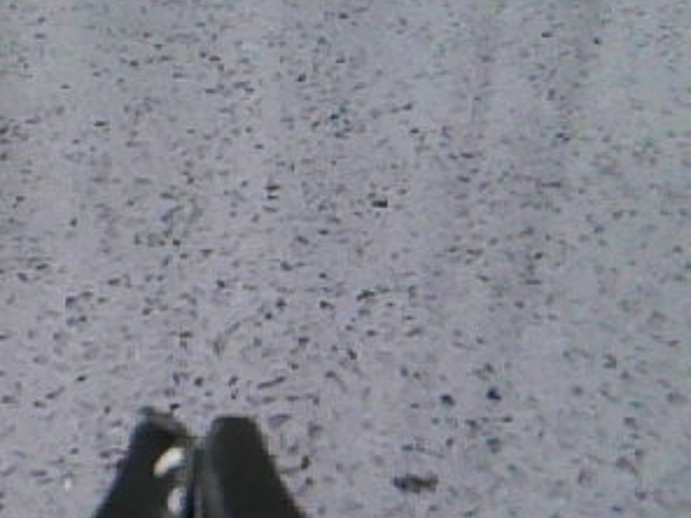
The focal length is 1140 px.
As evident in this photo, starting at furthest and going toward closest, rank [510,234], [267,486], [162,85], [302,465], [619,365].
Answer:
[162,85] > [510,234] > [619,365] > [302,465] > [267,486]

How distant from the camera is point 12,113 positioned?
9.11 inches

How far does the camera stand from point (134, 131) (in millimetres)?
231

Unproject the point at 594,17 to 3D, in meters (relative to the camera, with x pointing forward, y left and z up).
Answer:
(0.285, -0.060, 0.059)

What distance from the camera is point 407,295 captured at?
0.659 ft

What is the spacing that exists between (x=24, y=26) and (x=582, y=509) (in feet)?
0.541

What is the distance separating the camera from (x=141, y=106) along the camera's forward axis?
9.35 inches

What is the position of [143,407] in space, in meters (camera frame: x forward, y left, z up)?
(0.175, 0.031, -0.023)

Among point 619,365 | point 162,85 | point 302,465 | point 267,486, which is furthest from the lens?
point 162,85

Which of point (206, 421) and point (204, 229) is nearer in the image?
point (206, 421)

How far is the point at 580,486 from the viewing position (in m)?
0.174

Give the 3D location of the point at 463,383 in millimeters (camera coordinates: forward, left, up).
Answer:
(187, -18, -20)

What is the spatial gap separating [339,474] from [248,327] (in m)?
0.032

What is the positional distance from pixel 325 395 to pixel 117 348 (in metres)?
0.034

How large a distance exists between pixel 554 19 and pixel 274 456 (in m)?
0.154

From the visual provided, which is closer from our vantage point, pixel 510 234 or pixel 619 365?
pixel 619 365

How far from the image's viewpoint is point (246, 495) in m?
0.097

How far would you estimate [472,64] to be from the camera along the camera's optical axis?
263 mm

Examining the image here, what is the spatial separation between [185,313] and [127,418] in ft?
0.081

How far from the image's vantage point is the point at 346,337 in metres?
0.192

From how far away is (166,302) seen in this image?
7.62 inches

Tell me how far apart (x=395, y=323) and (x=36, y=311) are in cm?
6.0

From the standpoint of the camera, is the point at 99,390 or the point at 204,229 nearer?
the point at 99,390
